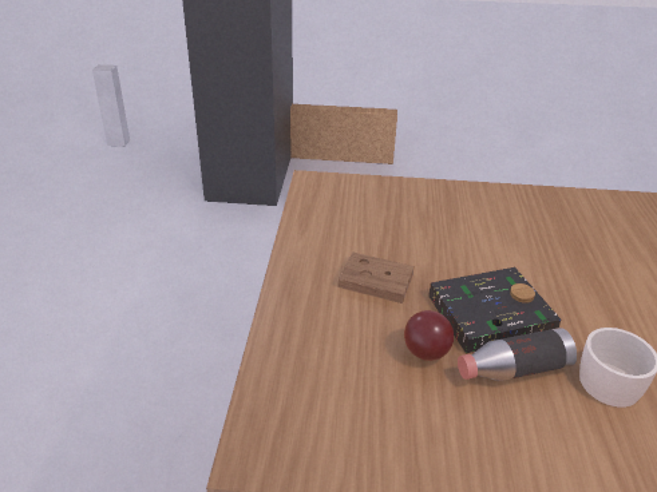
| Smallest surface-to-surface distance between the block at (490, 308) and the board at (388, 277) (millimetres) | 34 |
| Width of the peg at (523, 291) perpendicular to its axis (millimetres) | 35 |
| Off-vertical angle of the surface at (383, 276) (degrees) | 88 |
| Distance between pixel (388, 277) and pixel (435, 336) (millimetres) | 173 |
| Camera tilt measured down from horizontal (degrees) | 37 |
